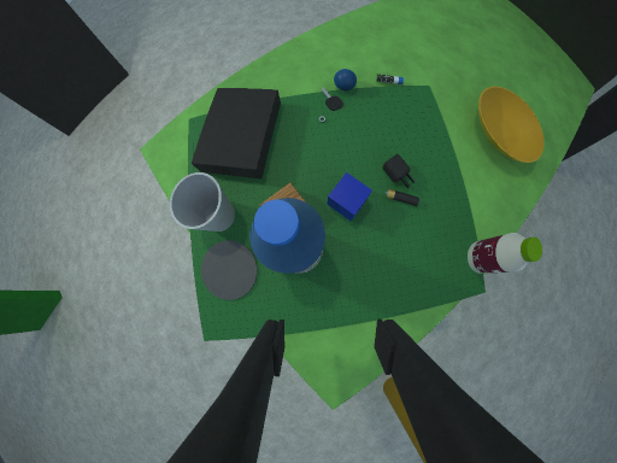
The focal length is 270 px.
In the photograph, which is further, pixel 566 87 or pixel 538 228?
pixel 538 228

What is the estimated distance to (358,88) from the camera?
429 millimetres

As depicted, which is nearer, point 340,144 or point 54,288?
point 340,144

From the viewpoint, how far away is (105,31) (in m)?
1.315

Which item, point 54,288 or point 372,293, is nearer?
point 372,293

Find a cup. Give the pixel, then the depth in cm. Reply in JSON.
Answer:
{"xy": [201, 204], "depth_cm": 38.3}

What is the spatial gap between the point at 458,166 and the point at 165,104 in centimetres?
132.8

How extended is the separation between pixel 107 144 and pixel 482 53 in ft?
5.337

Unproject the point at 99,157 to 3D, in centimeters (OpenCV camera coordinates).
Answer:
(-111.8, -39.6, 110.6)

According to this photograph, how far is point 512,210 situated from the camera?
1.269 ft

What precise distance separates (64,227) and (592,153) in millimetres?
3232

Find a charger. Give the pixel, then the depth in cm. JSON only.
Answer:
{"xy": [398, 170], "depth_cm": 37.5}

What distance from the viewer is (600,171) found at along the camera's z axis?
0.988 metres

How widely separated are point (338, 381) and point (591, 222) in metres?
1.716

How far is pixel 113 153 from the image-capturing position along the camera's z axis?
1.102 metres

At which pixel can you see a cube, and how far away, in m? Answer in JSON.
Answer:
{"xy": [348, 197], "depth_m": 0.355}

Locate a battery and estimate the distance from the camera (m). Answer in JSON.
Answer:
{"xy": [403, 197], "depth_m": 0.382}

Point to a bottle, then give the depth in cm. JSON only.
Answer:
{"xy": [281, 229], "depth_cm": 17.9}

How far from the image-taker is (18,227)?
1.083 metres

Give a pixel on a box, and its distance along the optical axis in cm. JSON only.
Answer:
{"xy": [238, 132], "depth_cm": 38.0}

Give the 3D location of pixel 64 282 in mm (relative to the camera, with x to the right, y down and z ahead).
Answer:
(-1304, 274, 1010)

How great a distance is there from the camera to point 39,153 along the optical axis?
3.801 ft

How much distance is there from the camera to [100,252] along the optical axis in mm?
1025
